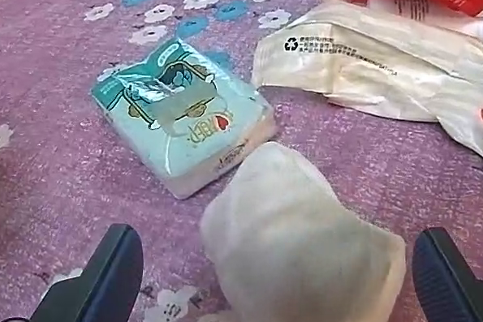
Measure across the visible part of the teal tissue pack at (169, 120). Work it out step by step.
True size: about 5.5 cm
Edges: (133, 151), (229, 70)
Size in the image = sqrt((229 - 133)^2 + (151 - 70)^2) = 126 px
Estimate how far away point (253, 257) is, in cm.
13.0
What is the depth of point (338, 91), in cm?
22.0
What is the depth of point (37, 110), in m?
0.245
